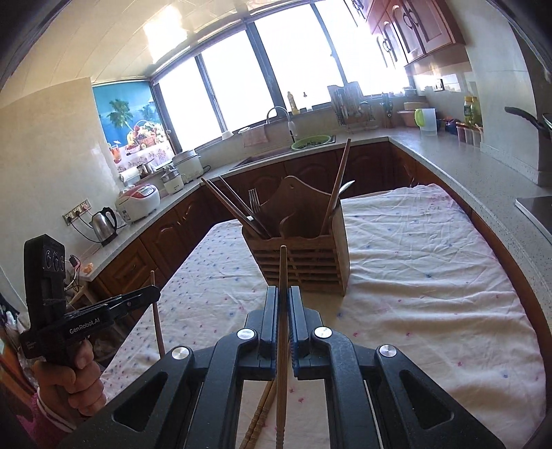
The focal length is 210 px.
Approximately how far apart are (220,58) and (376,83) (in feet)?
5.12

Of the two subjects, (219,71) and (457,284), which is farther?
(219,71)

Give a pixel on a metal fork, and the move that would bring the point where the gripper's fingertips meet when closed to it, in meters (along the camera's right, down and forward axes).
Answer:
(254, 200), offset (-0.045, -0.099, 0.231)

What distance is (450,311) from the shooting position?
215 millimetres

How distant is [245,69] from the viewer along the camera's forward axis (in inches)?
63.38

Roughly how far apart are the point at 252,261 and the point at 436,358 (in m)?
0.42

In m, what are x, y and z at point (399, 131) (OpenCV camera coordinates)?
(0.783, -0.689, 1.111)

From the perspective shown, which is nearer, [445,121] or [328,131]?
[445,121]

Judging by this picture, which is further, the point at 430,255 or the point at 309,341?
the point at 430,255

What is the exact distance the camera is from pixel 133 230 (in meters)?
1.06

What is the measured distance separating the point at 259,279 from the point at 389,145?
3.815 ft

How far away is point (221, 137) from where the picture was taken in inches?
80.18

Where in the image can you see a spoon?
[345, 188]

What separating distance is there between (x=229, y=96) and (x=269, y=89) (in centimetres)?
44.5

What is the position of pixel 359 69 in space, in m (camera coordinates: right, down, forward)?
(0.712, -1.503, 1.376)

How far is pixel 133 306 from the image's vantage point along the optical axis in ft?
0.54

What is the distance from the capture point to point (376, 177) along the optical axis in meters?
1.23

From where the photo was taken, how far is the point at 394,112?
1.26 metres

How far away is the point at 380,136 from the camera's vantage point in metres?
1.12
